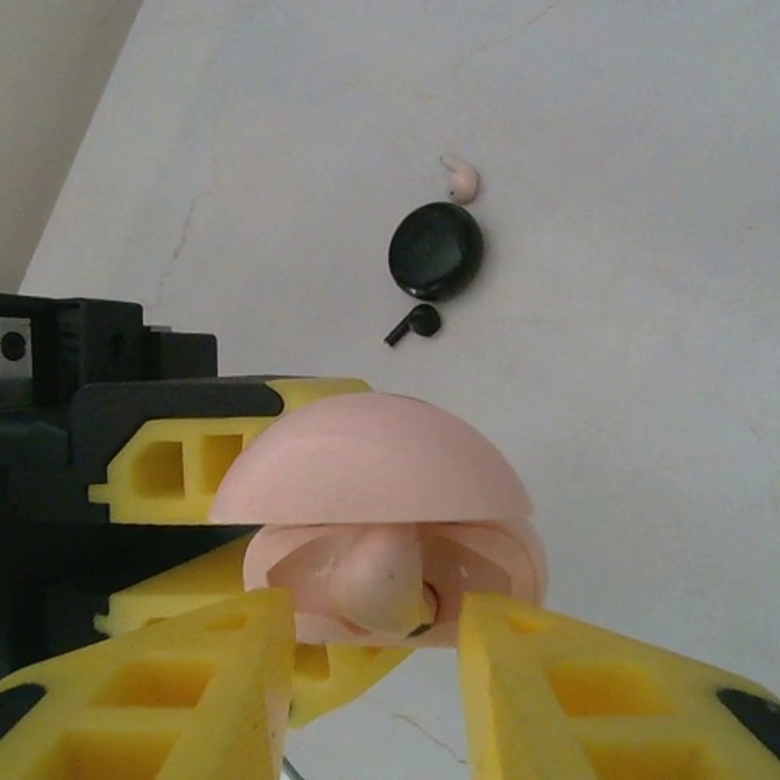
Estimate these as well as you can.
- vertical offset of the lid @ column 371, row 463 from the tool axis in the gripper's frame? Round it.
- It's 1 inch up in the gripper's frame.
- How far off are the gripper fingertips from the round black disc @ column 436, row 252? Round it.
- 9 inches.
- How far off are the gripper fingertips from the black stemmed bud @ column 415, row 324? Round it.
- 9 inches.
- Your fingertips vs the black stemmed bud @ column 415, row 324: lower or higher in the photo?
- The fingertips are lower in the photo.
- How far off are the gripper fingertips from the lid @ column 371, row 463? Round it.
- 1 inch.
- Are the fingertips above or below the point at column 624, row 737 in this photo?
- The fingertips appear above the point at column 624, row 737 in the photo.
